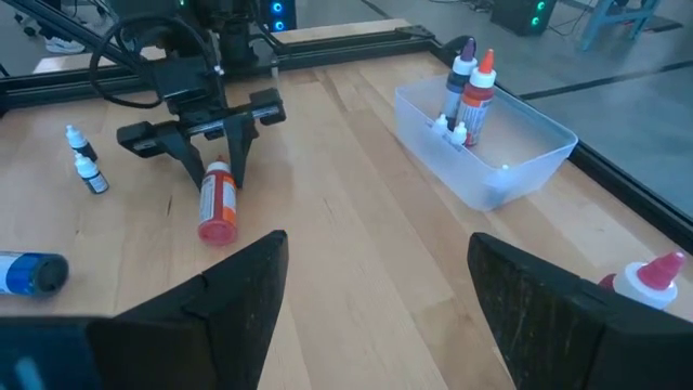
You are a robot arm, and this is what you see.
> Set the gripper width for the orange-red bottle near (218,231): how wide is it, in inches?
roughly 1.3 inches
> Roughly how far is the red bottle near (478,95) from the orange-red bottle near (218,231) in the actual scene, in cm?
About 33.5 centimetres, straight-line.
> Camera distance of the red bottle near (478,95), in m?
It's about 0.425 metres away.
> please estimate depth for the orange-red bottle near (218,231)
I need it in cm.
The orange-red bottle near (218,231) sits about 33.7 centimetres away.
